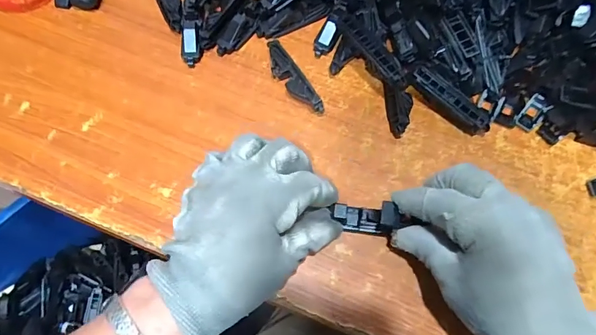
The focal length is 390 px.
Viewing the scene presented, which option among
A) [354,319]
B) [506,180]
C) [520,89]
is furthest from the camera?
[520,89]

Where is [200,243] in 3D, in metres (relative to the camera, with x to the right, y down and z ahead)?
(-0.059, 0.046, 0.239)

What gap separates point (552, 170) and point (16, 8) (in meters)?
0.499

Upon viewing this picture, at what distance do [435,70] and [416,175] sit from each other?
0.097m

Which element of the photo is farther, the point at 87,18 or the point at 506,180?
the point at 87,18

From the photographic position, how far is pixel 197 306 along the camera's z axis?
0.744 feet

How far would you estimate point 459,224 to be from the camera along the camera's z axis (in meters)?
0.234

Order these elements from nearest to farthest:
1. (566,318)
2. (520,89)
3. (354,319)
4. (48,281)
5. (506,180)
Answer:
(566,318)
(354,319)
(506,180)
(520,89)
(48,281)

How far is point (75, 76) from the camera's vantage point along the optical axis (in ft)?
1.150

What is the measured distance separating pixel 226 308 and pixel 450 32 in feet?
0.936

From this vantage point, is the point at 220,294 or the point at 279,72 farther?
the point at 279,72

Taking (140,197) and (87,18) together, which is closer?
(140,197)

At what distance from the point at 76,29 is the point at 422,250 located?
0.359 metres

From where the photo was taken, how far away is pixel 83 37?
36.5 cm

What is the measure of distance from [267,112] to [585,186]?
0.273 m

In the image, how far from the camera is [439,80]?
341 mm

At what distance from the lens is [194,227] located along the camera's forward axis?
0.249 m

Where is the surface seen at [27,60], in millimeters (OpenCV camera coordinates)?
(-242, -96, 354)

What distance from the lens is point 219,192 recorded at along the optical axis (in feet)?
0.821

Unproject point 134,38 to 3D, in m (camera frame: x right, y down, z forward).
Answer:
(-0.152, -0.119, 0.365)

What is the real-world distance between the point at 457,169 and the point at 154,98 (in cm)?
25.3

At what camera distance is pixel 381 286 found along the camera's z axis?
289mm

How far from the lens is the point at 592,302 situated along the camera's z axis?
0.951ft
